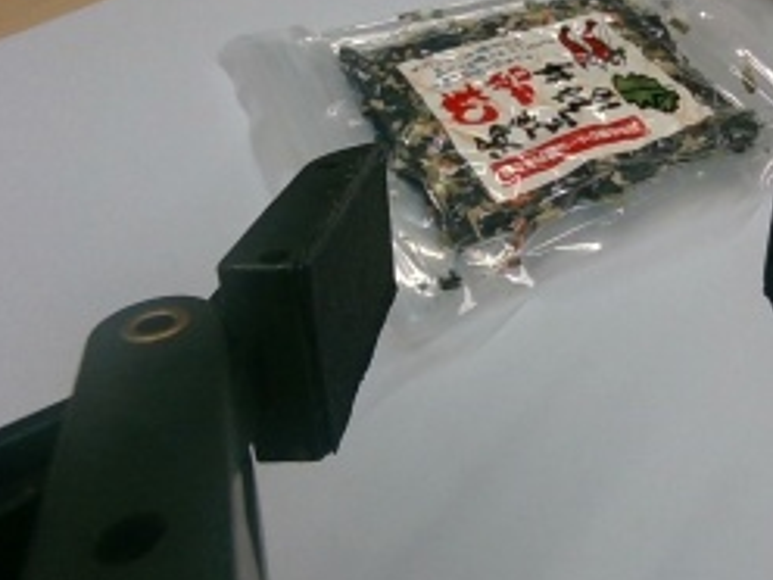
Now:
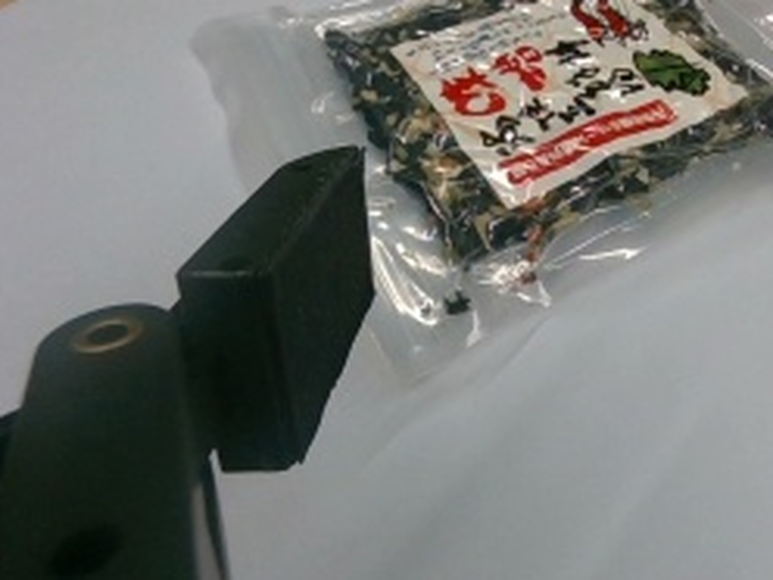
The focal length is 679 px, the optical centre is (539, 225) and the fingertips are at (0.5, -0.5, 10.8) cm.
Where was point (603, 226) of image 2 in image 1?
[579, 220]
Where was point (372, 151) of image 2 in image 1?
[388, 150]
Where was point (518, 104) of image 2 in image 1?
[509, 115]
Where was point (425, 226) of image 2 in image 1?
[424, 215]
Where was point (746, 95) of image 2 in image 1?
[711, 114]
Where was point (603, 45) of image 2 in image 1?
[586, 68]
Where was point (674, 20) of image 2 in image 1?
[651, 49]
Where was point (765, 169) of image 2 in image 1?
[726, 178]
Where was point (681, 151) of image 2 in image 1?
[651, 159]
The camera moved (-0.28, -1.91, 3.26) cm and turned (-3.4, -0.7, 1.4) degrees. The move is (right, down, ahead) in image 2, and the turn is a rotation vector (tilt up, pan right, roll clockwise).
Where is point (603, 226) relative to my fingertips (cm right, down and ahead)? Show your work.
Match in image 1: (579, 220)
Lens distortion: small
Corrected for the turn = (579, 220) rotated by (3.4, 0.7, -1.4) degrees = (587, 179)
Disparity in y = 179 - 226 = -47 px
Pixels from centre = 179 - 225 = -46 px
Depth = (focal length * move down - pixels from centre * move ahead) / disparity = (679 * (-1.91) - (-46) * 3.26) / (-47) = (-1296.89 - (-149.96)) / (-47) = -1146.93 / (-47) = 24.4 cm
Right of the camera = (x - centre x) * depth / focal length = (603 - 539) * 24.4 / 679 = 2.3 cm
Down from the camera = (y - centre y) * depth / focal length = (226 - 225) * 24.4 / 679 = 0.0 cm
From the fingertips = (right, down, depth) - fingertips = (2.3, 0.0, 24.4) - (0.5, -0.5, 10.8) = (1.8, 0.5, 13.6) cm
Would the fingertips close on that exact spot? no
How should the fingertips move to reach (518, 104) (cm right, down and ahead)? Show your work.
Match in image 1: (509, 115)
Lens distortion: small
Corrected for the turn = (509, 115) rotated by (3.4, 0.7, -1.4) degrees = (514, 74)
Disparity in y = 74 - 104 = -30 px
Pixels from centre = 74 - 225 = -151 px
Depth = (focal length * move down - pixels from centre * move ahead) / disparity = (679 * (-1.91) - (-151) * 3.26) / (-30) = (-1296.89 - (-492.26)) / (-30) = -804.63 / (-30) = 26.8 cm
Right of the camera = (x - centre x) * depth / focal length = (518 - 539) * 26.8 / 679 = -0.8 cm
Down from the camera = (y - centre y) * depth / focal length = (104 - 225) * 26.8 / 679 = -4.8 cm
From the fingertips = (right, down, depth) - fingertips = (-0.8, -4.8, 26.8) - (0.5, -0.5, 10.8) = (-1.3, -4.3, 16.0) cm
Would the fingertips close on that exact spot? no
